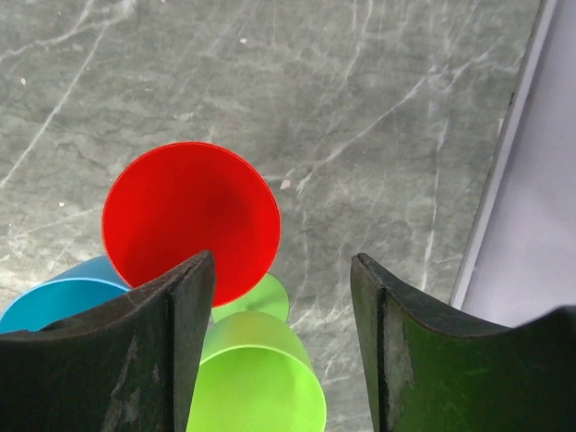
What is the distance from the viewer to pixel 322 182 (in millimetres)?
343

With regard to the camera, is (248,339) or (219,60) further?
(219,60)

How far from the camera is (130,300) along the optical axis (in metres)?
0.090

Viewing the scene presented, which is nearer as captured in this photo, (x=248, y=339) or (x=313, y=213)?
(x=248, y=339)

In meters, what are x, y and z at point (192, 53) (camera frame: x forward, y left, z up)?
(0.319, 0.084, 0.144)

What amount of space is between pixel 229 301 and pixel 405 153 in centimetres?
24.1

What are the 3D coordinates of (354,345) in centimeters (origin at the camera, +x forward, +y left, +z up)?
(36.7, -6.7, -13.2)

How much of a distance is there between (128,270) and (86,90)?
0.216m

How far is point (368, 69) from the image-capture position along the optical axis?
0.334 metres

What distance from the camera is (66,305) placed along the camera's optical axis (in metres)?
0.215

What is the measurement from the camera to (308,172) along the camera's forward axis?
1.120 ft

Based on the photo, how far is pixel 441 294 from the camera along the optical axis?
369 mm

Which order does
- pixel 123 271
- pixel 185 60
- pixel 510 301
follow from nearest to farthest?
pixel 123 271 < pixel 185 60 < pixel 510 301

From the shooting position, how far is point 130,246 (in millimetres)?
184

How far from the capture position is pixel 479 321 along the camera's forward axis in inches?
3.02

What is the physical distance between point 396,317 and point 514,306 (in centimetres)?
32.1

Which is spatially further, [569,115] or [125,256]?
[569,115]

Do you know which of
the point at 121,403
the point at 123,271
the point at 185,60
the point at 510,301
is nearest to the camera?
the point at 121,403

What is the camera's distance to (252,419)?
22.2 cm

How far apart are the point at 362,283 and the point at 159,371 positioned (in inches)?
2.84

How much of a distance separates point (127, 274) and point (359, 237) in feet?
0.754

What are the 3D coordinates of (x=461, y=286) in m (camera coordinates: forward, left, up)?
(0.373, -0.181, -0.074)

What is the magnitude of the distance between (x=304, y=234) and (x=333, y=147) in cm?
8.7
